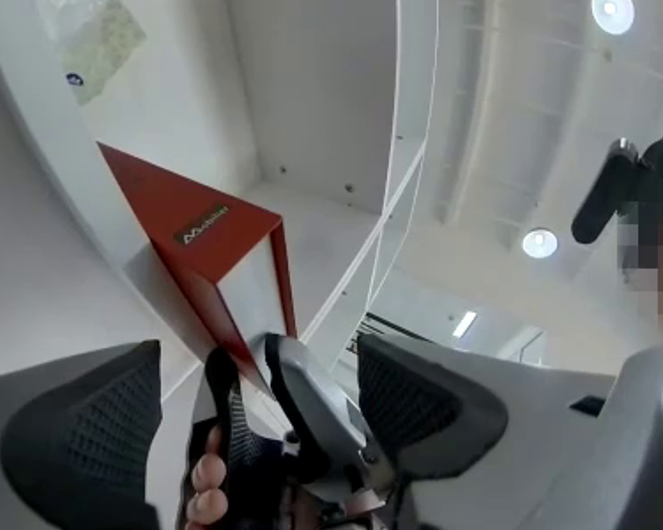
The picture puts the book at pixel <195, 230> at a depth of 0.09 m.
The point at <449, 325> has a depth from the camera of 5.06 m.
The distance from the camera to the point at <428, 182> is 4.24 m.
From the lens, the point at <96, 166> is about 0.05 m away.
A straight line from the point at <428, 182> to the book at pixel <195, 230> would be 4.64 m long.
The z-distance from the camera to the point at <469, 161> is 3.84 m.
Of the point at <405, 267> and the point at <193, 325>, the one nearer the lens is the point at <193, 325>.
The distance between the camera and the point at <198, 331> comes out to 0.13 m.
